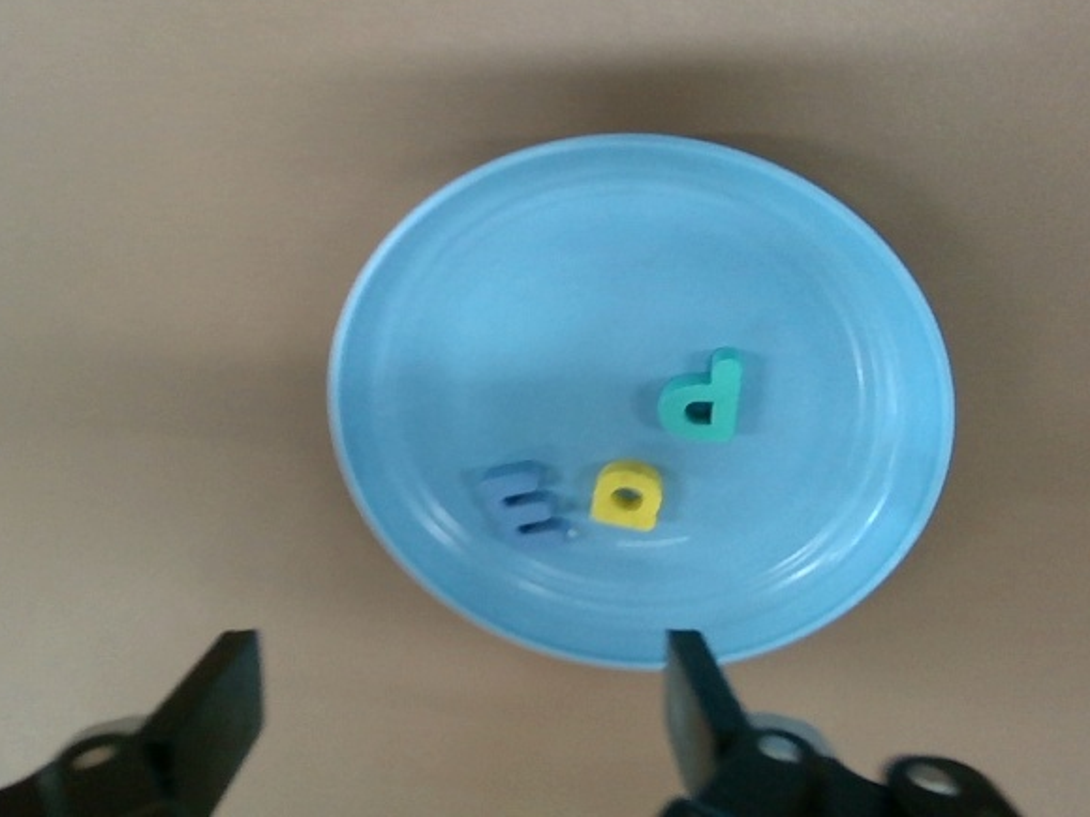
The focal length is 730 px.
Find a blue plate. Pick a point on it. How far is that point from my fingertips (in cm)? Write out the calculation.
Where the fingertips would meet: pixel (465, 649), depth ≈ 16.4 cm
Blue plate: pixel (470, 292), depth ≈ 23.8 cm
Ahead = object depth − fingertip depth = 23.8 − 16.4 = 7.4 cm
Right of the fingertips ≈ -0.3 cm
Down from the fingertips ≈ -8.9 cm
Straight-line distance = √(ahead² + right² + down²) = √(7.4² + (-0.3)² + (-8.9)²) = 11.6 cm
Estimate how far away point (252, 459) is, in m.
0.294
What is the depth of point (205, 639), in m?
0.348
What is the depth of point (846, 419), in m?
0.234
